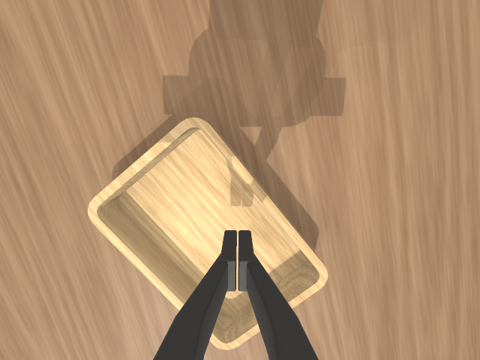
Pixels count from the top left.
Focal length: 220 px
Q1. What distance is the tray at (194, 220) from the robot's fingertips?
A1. Distance from the fingertips to the tray at (194, 220): 0.047 meters.

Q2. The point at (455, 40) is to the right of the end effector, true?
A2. yes

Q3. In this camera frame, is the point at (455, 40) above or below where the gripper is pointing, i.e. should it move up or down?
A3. Judging by the wrist camera, the tool tip reaches alignment with the point at (455, 40) by moving up.

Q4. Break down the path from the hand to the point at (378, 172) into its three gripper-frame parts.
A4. The displacement from the fingertips to the point at (378, 172) in the end-effector frame is 0.109 meters right, 0.040 meters up and 0.036 meters forward.

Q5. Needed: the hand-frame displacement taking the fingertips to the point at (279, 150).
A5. Using the gripper's own axes, the move from the fingertips to the point at (279, 150) is 0.031 meters right, 0.057 meters up and 0.036 meters forward.

